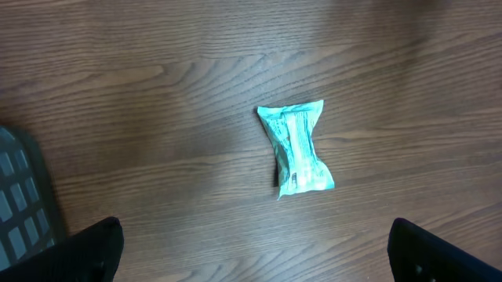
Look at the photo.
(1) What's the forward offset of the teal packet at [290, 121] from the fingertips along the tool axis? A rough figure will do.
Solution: Approximately 24 cm
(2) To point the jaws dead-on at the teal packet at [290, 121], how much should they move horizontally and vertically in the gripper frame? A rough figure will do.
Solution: Right by 5 cm, down by 5 cm
